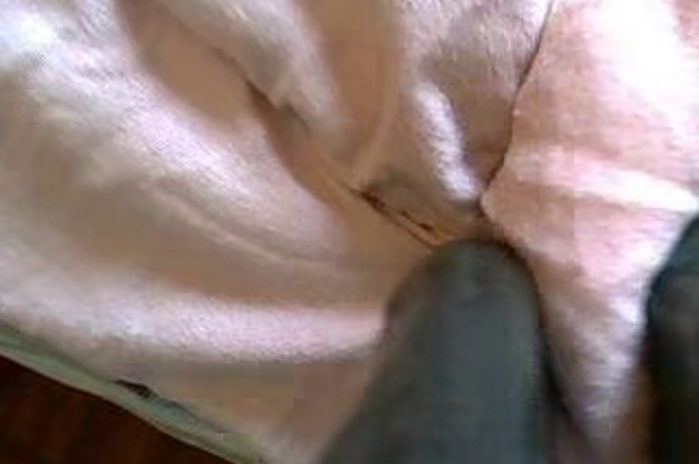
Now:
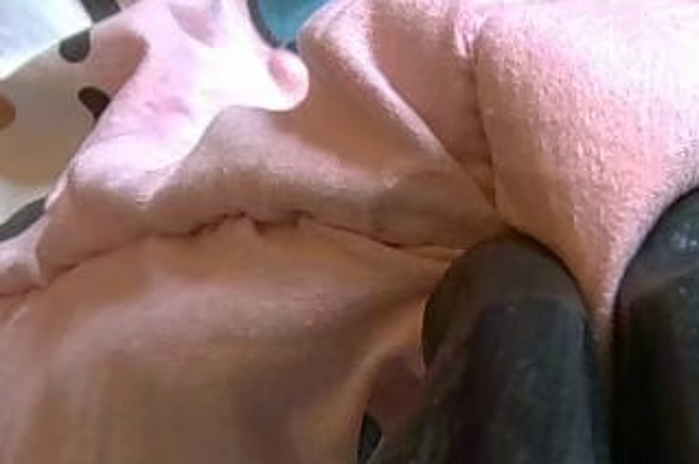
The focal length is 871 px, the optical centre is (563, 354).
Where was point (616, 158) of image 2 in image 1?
moved
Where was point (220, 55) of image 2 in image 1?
out of view
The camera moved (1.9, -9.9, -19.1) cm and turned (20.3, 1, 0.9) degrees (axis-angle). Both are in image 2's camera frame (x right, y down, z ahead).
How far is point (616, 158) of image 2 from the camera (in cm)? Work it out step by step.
Same point in image 1: it moved, so can't triangulate
Depth by eye ~ 7.6 cm
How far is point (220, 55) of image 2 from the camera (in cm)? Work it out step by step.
Same point in image 1: out of view, so can't triangulate
Depth by eye ~ 29.4 cm
